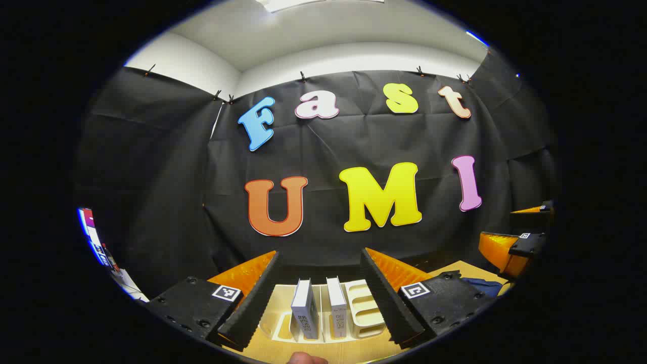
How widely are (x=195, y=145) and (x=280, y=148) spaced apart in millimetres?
480

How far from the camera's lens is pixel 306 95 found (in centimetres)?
72.1

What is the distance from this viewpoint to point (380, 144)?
0.63 m

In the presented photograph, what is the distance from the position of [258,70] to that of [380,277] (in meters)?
1.50

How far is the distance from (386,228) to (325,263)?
299mm

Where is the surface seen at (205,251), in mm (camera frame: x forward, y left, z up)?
(569, 577, -376)

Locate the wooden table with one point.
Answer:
[349,349]

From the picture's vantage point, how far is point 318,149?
665 mm

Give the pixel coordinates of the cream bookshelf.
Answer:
(361, 308)

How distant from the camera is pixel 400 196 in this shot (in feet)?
1.94

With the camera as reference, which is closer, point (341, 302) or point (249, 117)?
point (341, 302)

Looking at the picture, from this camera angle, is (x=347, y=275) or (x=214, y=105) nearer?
(x=347, y=275)

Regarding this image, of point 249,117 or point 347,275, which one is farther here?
point 249,117

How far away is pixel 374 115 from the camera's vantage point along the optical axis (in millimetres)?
654

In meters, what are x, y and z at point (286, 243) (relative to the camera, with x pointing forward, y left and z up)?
(0.608, 0.147, -0.281)

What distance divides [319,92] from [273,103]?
257 millimetres

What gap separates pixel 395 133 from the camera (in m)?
0.63

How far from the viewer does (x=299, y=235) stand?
0.61 m

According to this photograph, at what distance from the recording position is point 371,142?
637mm
